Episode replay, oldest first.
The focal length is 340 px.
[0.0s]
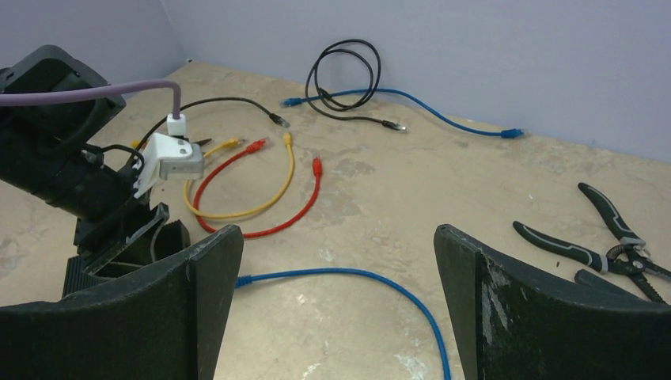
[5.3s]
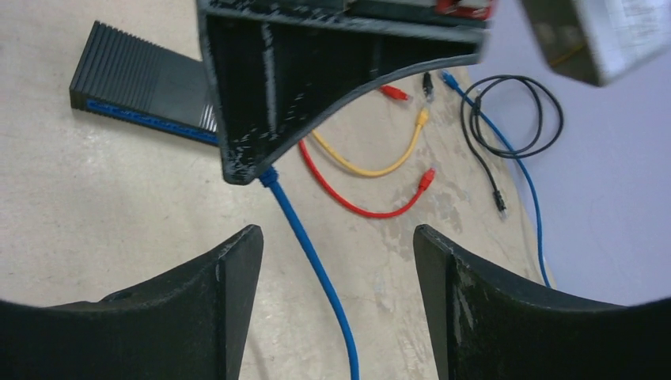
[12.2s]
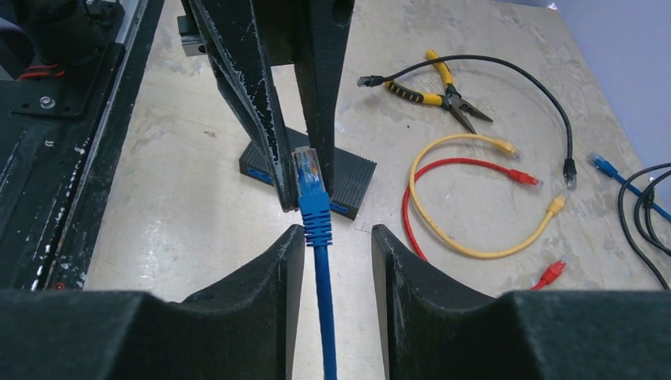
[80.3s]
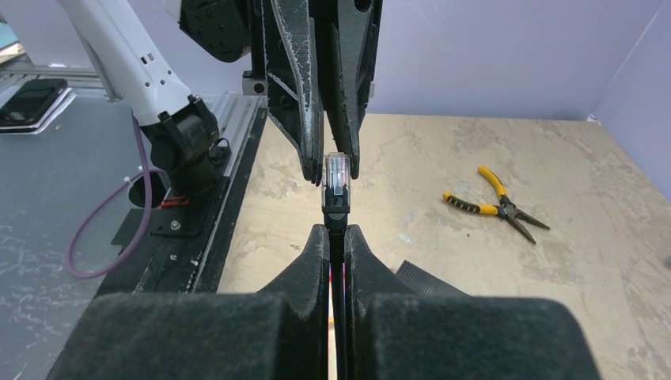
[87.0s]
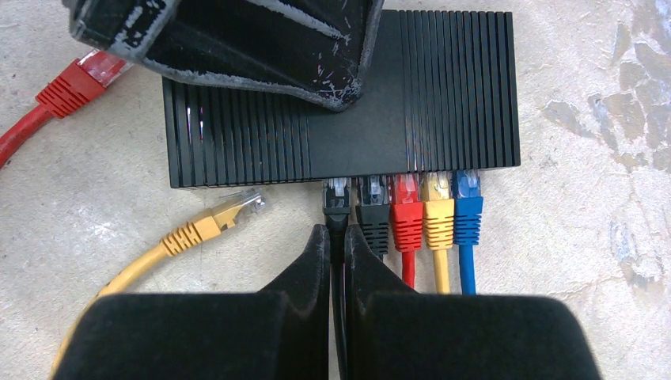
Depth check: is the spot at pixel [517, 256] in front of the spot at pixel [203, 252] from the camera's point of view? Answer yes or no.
no
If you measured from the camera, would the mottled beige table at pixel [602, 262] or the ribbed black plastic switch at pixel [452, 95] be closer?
the ribbed black plastic switch
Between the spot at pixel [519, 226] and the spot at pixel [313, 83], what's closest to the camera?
the spot at pixel [313, 83]
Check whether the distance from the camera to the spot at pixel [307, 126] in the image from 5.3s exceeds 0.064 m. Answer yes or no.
yes
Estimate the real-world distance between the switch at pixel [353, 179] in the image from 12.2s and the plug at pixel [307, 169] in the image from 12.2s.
roughly 0.230 m
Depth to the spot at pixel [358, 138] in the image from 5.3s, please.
roughly 0.413 m
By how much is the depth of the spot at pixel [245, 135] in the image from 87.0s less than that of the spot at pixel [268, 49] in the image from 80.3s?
0.056 m
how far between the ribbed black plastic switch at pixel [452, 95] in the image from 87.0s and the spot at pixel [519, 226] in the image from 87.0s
roughly 0.082 m
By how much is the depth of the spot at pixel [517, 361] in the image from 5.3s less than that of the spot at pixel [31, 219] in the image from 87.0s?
0.073 m
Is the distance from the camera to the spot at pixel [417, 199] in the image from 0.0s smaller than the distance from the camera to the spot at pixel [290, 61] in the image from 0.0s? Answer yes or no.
yes
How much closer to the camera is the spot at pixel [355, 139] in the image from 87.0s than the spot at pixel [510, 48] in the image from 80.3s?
0.535 m
